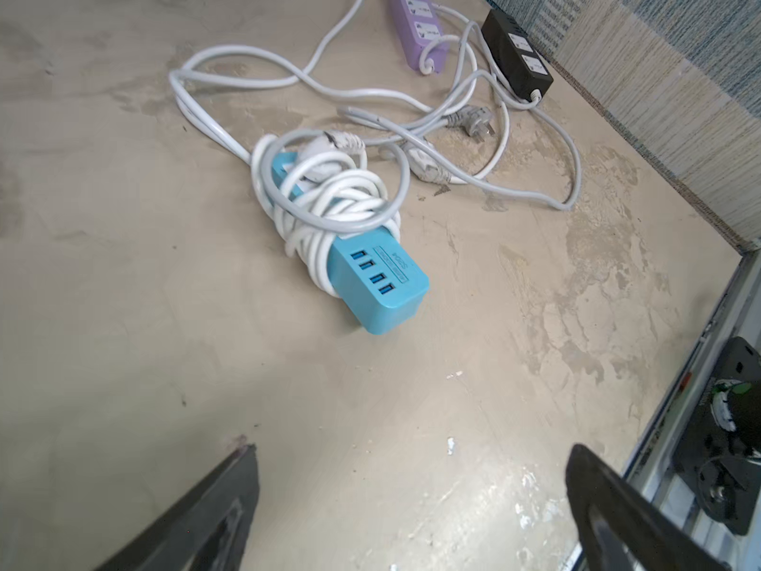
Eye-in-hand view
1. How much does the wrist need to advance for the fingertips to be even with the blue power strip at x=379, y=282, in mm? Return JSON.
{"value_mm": 127}
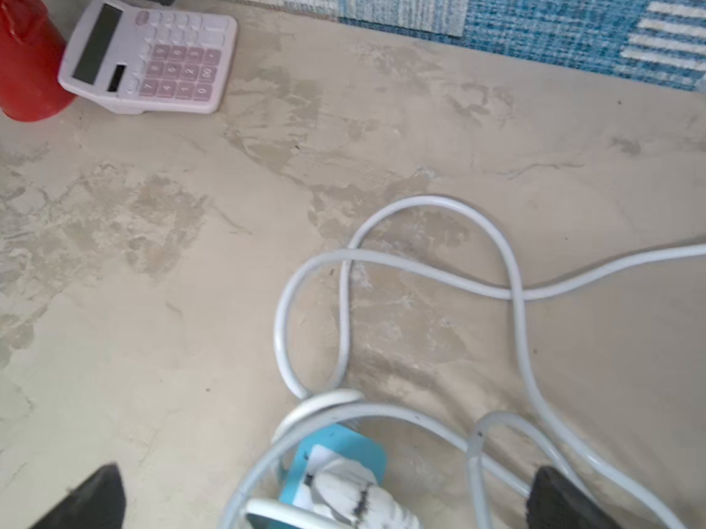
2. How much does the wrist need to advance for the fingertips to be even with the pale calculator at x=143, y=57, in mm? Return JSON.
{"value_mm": 386}
